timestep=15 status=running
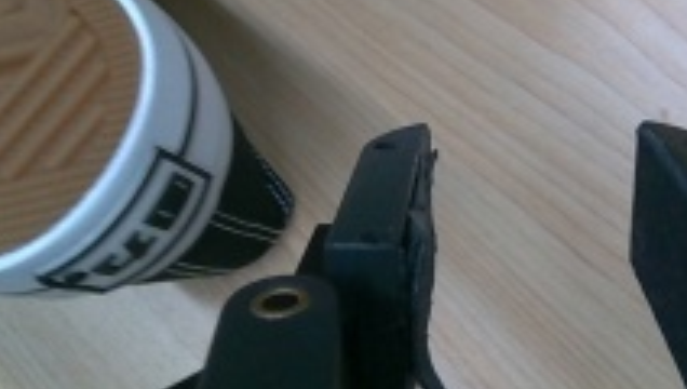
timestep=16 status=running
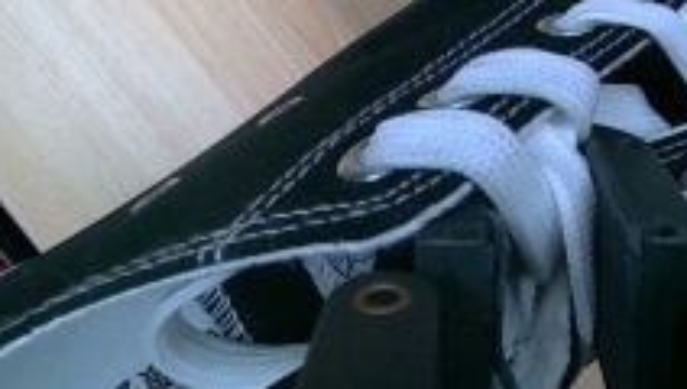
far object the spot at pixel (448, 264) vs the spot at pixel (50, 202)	The spot at pixel (50, 202).
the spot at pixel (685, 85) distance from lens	120 mm.
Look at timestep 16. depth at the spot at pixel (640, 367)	74 mm.
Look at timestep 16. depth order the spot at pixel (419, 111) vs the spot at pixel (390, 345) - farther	The spot at pixel (419, 111).
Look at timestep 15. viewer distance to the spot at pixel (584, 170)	193 mm.
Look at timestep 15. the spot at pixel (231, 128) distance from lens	172 mm.
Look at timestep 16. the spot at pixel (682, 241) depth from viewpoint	70 mm.
